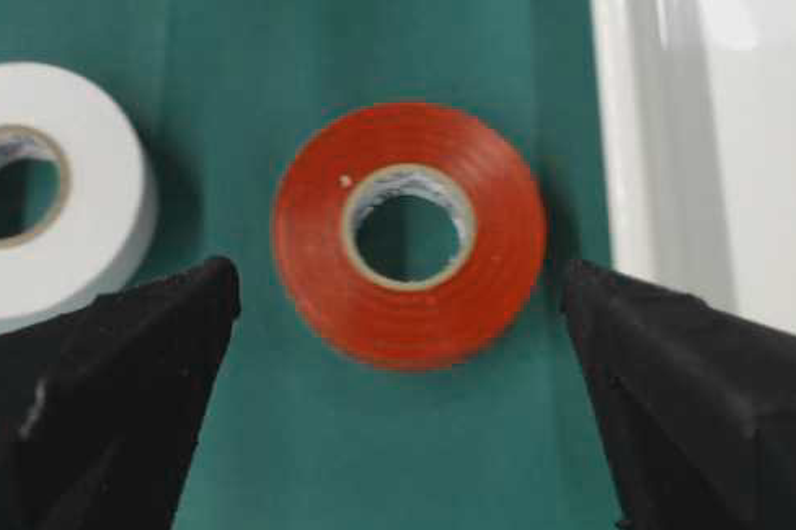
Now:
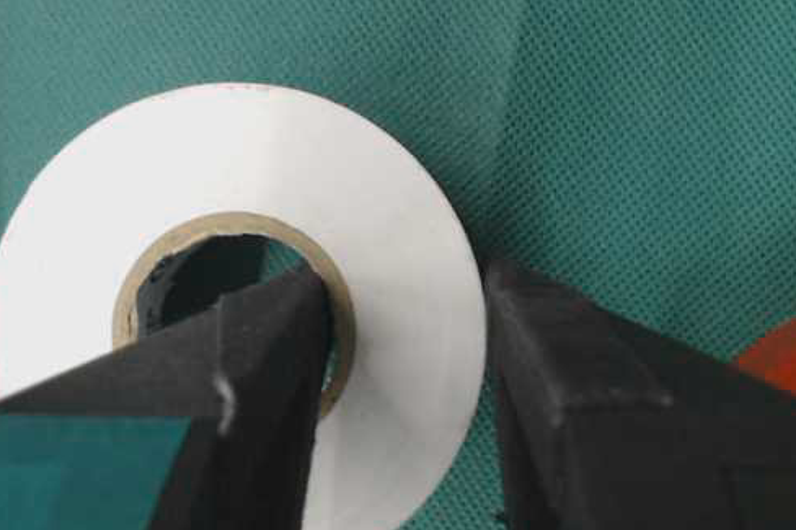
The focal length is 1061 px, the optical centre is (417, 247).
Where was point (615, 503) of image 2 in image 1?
on the gripper
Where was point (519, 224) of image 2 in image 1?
[173, 119]
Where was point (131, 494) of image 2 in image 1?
on the gripper
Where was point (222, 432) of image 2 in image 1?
on the gripper
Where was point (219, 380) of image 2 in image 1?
on the gripper
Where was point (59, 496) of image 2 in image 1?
on the gripper
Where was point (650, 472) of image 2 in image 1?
on the gripper
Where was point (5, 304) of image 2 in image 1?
out of view
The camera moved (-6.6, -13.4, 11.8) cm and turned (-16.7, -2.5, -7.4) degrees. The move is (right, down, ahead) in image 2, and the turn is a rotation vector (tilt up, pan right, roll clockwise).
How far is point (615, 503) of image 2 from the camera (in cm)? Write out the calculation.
Match in image 1: it moves with the camera, so can't triangulate
Depth ≈ 8.0 cm
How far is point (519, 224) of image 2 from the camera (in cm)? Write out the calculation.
Match in image 1: (173, 119)
Lens distortion: small
Without the rotation = (173, 119) rotated by (16.7, 2.5, 7.4) degrees = (243, -244)
Parallax in y = -244 − 224 = -468 px
Pixels from centre = -244 − 247 = -491 px
Depth = (focal length × move down − pixels from centre × move ahead) ÷ parallax = (1061 × (-13.4) − (-491) × 11.8) ÷ (-468) = (-14217.4 − (-5793.8)) ÷ (-468) = -8423.6 ÷ (-468) = 18.0 cm
